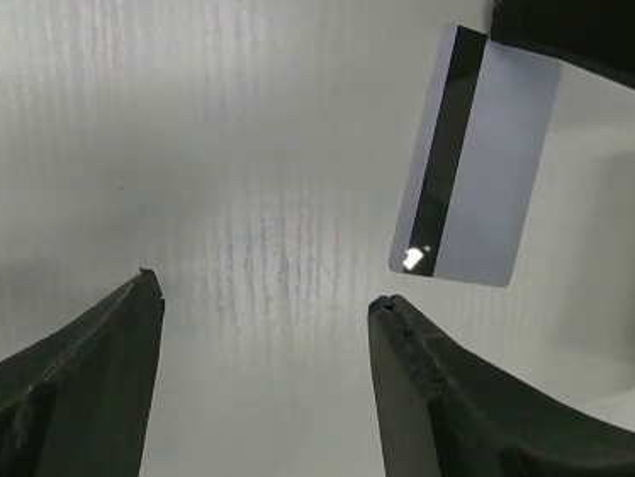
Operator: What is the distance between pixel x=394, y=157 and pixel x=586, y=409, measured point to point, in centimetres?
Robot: 14.6 cm
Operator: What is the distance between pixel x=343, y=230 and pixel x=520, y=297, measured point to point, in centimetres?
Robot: 8.2 cm
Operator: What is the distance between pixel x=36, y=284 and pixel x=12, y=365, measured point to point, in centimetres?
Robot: 9.0 cm
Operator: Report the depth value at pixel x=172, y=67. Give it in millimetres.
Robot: That's 186 mm.
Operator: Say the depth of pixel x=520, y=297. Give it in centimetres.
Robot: The camera is 25.6 cm from pixel x=520, y=297.
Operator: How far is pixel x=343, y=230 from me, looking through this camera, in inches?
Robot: The depth is 8.6 in.
